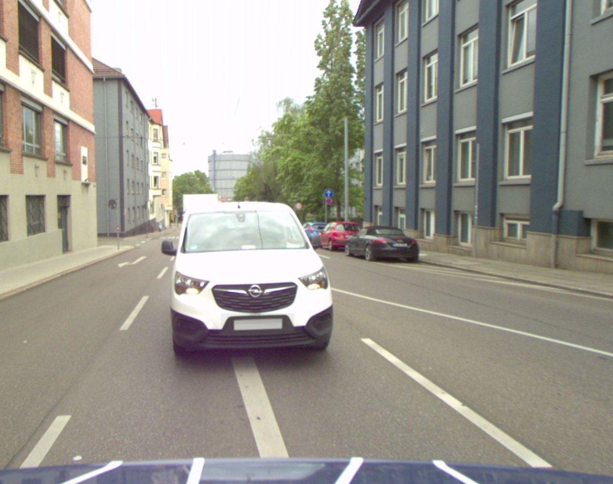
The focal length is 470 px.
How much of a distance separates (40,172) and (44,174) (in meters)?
0.43

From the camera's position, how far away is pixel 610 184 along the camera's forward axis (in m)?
14.0

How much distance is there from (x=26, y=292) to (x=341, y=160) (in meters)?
32.4

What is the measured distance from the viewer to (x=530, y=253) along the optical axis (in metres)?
16.7

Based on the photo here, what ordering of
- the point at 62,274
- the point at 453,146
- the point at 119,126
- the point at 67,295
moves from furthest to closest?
the point at 119,126, the point at 453,146, the point at 62,274, the point at 67,295

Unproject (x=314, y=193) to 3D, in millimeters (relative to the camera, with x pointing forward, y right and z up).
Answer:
(48397, 76, 4882)

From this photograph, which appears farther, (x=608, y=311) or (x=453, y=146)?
(x=453, y=146)

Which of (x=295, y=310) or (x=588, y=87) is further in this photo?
(x=588, y=87)

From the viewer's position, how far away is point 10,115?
1394cm

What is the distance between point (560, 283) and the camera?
13.5 meters

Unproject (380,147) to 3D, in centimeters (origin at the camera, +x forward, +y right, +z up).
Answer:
(2881, 384, 553)

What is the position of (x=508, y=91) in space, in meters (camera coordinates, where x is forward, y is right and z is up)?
(17.62, 6.42, 5.11)

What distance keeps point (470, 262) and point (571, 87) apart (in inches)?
253

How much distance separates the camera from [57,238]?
61.8 feet

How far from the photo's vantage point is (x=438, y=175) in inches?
867

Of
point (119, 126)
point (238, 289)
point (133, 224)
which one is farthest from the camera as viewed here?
point (133, 224)

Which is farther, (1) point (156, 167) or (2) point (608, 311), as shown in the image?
(1) point (156, 167)

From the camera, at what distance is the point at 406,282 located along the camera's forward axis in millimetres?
13129

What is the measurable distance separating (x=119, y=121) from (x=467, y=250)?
1152 inches

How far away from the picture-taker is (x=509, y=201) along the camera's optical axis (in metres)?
17.9

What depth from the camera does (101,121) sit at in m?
36.4

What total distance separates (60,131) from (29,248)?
26.8ft

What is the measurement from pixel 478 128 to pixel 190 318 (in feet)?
56.2
